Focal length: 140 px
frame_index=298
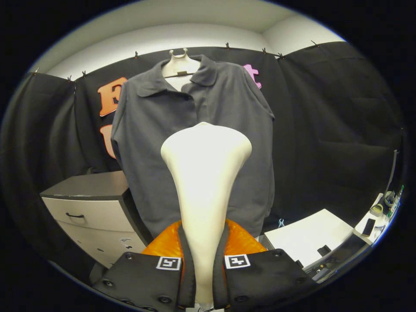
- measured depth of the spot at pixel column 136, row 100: 342 millimeters
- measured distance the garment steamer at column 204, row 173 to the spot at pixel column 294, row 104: 1340 millimeters
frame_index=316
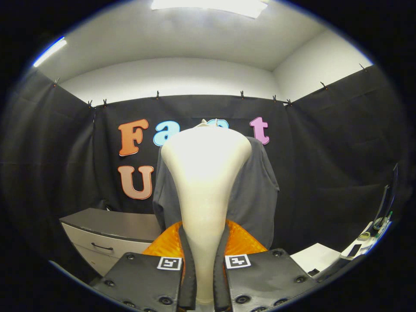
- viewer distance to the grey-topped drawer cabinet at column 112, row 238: 368 millimeters
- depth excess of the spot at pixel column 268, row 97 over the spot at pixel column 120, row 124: 307 millimeters
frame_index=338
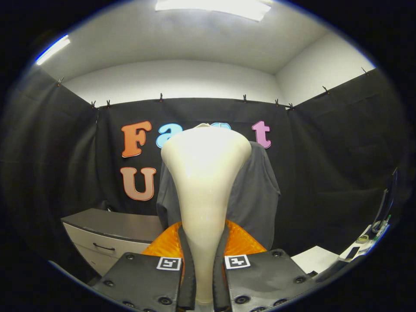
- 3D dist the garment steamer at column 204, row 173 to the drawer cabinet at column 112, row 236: 570 millimeters
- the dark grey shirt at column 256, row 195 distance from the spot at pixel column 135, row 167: 1054 millimeters
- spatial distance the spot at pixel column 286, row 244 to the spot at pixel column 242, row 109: 1696 millimeters
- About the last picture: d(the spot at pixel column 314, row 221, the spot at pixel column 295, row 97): 1964 millimeters
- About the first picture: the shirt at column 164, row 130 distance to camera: 352 millimeters
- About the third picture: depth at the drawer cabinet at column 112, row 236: 379 millimeters
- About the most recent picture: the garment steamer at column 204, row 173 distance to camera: 123 millimeters
